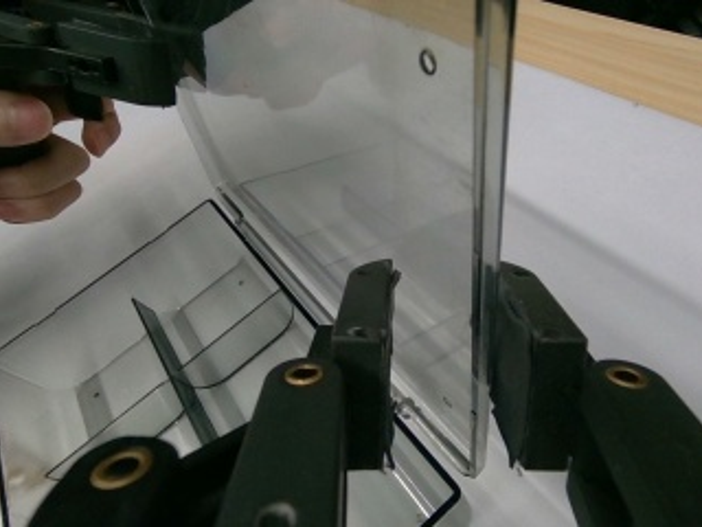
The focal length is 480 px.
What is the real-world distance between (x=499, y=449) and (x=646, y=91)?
24.4cm

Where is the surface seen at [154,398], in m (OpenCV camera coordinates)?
(-0.087, 0.060, 0.220)

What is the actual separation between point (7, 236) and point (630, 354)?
42.1 cm

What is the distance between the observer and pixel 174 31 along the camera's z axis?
0.627 ft

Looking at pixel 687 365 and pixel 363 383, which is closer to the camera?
pixel 363 383

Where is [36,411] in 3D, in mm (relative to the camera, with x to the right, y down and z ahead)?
(-141, 67, 226)

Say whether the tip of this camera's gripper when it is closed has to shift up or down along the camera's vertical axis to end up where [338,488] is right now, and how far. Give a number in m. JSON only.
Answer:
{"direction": "down", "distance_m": 0.017}

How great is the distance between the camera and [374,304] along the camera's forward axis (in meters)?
0.08

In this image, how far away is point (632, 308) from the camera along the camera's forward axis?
0.602 feet

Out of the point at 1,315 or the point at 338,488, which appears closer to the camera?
the point at 338,488

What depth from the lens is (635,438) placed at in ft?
0.17

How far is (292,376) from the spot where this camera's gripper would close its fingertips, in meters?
0.05

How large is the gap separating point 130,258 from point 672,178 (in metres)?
0.26

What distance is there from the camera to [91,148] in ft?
0.80

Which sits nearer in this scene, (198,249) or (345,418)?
(345,418)

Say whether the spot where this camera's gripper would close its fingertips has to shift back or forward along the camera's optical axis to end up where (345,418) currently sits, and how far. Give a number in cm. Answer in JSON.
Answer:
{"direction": "back", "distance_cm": 4.5}

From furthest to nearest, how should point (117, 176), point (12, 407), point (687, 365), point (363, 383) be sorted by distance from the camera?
point (117, 176), point (12, 407), point (687, 365), point (363, 383)

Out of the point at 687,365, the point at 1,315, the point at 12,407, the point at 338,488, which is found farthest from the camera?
the point at 1,315

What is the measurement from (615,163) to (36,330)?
0.29 metres

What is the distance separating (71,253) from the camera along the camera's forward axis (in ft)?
1.10

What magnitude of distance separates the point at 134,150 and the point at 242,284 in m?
0.20

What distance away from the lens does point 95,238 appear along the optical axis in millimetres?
339

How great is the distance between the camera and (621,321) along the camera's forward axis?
182 mm

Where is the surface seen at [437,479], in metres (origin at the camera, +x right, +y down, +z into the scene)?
(0.022, 0.055, 0.119)

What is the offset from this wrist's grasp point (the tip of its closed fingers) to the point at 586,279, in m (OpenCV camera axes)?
(0.084, 0.001, 0.087)

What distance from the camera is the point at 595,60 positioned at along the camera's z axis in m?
0.31

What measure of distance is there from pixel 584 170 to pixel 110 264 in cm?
28.7
